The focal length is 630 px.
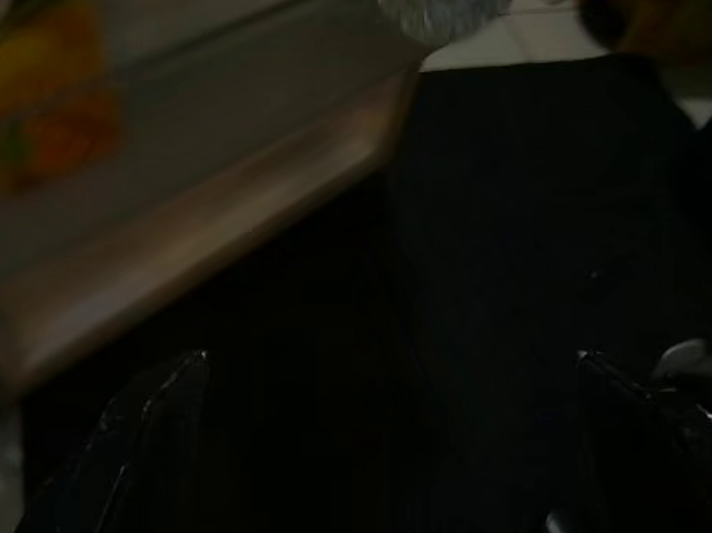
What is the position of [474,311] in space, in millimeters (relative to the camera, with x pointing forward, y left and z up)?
(705, -133, -51)

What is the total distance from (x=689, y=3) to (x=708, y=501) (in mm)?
1030

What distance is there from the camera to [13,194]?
33.9 centimetres

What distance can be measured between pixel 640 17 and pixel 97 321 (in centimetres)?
87.7

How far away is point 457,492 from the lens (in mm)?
593

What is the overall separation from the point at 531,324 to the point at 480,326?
6.3cm

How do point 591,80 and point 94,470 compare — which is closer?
point 94,470

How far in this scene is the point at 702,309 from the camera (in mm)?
792

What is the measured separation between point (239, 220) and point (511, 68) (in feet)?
1.734

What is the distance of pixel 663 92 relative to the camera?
97.4cm

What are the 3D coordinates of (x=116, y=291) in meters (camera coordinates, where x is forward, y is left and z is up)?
(0.539, 0.207, -0.021)

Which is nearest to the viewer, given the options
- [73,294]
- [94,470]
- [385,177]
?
[94,470]

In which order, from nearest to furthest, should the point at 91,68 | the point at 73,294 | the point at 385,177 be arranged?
the point at 91,68 < the point at 73,294 < the point at 385,177

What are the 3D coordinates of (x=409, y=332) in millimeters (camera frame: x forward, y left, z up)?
(673, -58, -72)

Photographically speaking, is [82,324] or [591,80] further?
[591,80]

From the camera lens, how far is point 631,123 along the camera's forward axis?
36.41 inches

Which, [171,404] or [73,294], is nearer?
[171,404]

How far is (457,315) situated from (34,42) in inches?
20.51

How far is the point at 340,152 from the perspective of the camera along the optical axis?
0.704 metres

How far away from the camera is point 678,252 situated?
83.7 centimetres

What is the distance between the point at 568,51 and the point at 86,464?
1036 mm

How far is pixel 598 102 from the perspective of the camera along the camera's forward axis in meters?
0.935

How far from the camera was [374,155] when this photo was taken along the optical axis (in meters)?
0.743
